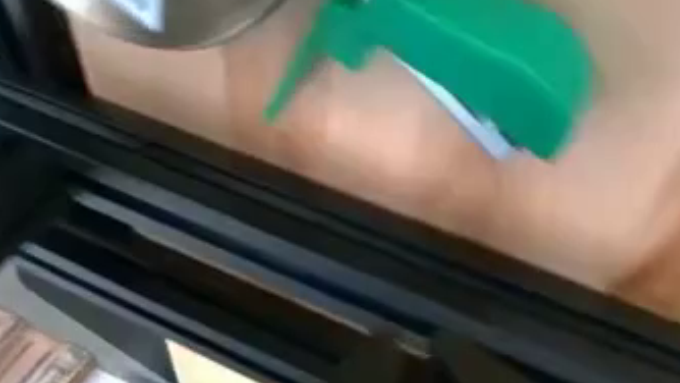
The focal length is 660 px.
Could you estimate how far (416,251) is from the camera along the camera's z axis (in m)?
0.146

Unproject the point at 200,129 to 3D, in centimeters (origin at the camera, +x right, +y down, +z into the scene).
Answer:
(-3.4, -1.5, 16.6)

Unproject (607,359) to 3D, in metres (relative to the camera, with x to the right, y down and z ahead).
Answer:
(0.055, 0.034, 0.130)

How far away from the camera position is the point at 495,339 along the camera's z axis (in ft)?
0.447

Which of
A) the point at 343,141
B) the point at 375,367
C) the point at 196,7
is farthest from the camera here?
the point at 343,141

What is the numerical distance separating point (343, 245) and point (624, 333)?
62 millimetres

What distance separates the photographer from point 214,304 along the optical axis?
0.671 ft

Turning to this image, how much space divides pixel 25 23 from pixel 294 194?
0.078m

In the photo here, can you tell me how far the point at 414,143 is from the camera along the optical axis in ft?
0.448

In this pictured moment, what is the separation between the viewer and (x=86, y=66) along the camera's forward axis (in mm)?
170

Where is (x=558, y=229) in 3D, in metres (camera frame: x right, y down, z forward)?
(0.045, 0.008, 0.133)

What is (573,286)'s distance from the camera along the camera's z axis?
13.8 centimetres

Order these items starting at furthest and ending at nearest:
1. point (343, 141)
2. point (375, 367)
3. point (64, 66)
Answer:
1. point (64, 66)
2. point (343, 141)
3. point (375, 367)

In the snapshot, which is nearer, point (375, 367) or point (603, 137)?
point (375, 367)

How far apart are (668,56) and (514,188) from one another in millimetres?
40

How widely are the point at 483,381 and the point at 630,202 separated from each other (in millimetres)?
57

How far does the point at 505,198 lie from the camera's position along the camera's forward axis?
0.441 ft

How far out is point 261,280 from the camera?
16.4 centimetres

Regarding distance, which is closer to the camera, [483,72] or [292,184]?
[483,72]

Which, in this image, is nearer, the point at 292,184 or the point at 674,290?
the point at 674,290

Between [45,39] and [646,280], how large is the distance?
0.493ft

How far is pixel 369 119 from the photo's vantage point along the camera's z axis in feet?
0.454

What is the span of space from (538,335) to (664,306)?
2.7cm
